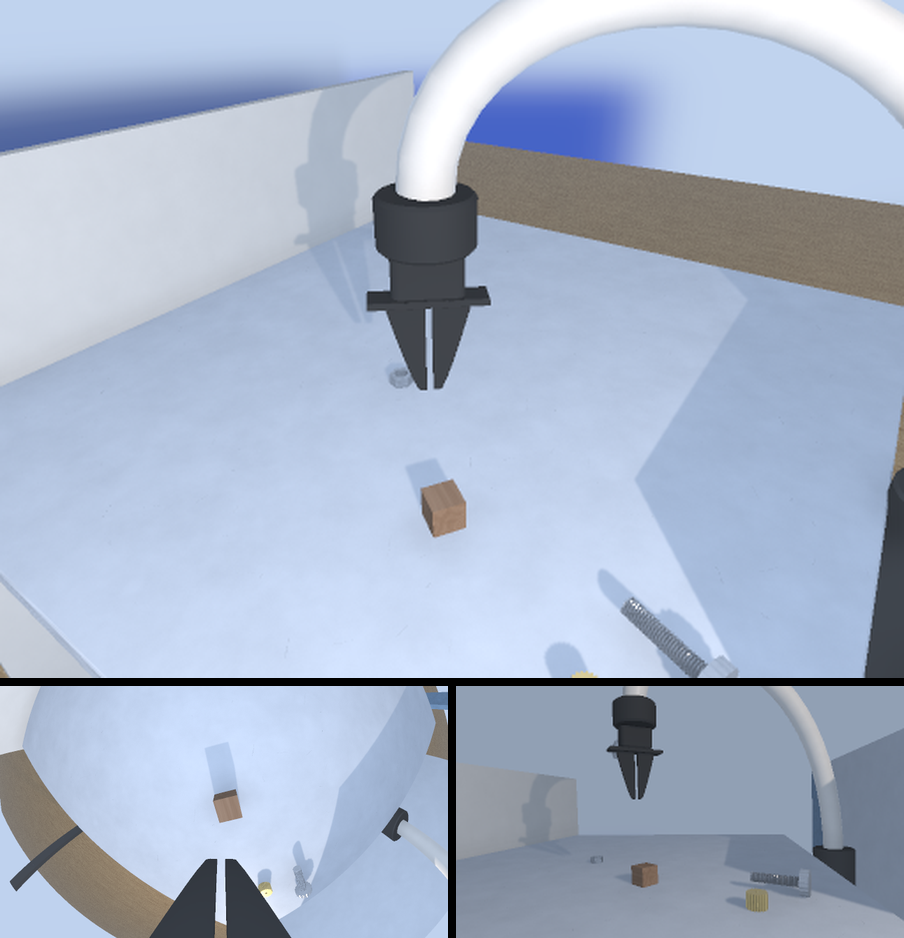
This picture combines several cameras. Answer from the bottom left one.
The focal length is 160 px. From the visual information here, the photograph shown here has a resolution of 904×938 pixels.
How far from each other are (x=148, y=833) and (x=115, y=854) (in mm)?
115

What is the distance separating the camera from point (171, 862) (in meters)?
0.287

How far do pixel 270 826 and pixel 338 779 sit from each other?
0.147m

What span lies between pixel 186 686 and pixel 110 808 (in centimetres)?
24.1

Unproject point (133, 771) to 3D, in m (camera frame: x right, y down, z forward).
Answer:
(-0.144, -0.064, 0.224)

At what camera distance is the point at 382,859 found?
1.080ft

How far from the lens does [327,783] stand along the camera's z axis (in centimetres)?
22.9

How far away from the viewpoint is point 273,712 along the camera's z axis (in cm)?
19.2

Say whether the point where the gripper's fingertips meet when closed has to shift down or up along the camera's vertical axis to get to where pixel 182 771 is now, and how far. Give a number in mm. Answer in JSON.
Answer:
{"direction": "up", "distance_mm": 91}

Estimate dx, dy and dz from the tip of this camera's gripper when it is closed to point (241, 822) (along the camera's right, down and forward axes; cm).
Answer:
(3.0, -1.5, 15.2)

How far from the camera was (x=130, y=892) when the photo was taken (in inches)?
64.80

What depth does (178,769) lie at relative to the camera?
22.4 centimetres

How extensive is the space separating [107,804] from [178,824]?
5.68 inches

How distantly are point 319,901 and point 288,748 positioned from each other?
539 mm

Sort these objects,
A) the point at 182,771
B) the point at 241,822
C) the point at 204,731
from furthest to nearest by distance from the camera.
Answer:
the point at 241,822 → the point at 182,771 → the point at 204,731

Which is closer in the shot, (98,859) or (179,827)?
(179,827)

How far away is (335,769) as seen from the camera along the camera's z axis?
21.9 centimetres

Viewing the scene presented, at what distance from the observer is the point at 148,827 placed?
26.0 centimetres

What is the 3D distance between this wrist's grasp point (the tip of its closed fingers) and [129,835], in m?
0.240

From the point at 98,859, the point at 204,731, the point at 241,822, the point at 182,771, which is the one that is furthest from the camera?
the point at 98,859

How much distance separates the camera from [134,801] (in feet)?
0.796

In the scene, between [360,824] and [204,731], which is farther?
[360,824]

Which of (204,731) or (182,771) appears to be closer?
(204,731)

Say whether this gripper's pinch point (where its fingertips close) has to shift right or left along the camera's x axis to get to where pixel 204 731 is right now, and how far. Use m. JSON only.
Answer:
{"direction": "left", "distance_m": 0.025}

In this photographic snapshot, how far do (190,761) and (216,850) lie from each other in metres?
0.154

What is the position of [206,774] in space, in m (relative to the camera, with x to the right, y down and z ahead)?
(-0.026, -0.054, 0.227)

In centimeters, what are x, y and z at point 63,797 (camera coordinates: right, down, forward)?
(-36.6, -3.3, 23.7)
